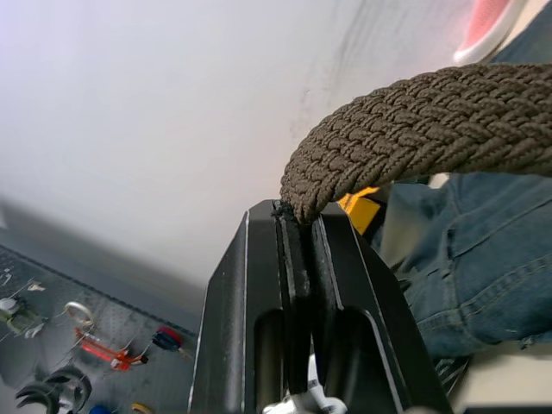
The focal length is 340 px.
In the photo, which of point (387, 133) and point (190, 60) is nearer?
point (387, 133)

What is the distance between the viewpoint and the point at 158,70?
683mm

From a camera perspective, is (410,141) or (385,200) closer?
(410,141)

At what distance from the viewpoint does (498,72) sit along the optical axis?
0.072m

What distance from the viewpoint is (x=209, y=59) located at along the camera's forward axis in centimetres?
64.3

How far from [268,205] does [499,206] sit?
274 millimetres

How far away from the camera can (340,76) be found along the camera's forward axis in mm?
595

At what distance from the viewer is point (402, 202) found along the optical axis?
497mm

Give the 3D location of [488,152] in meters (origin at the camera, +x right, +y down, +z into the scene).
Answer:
(0.041, -0.010, 0.064)

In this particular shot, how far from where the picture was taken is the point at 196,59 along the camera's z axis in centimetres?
64.9

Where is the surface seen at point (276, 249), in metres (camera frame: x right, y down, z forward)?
(0.000, 0.009, 0.068)

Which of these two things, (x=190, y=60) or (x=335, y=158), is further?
(x=190, y=60)

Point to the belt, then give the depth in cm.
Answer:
[413, 129], 6.9 cm

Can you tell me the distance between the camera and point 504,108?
0.066 meters

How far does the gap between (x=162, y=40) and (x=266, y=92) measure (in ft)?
0.732

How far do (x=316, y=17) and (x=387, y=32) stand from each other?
119 mm

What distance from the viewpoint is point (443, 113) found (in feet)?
0.227

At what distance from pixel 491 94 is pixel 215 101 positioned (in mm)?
668
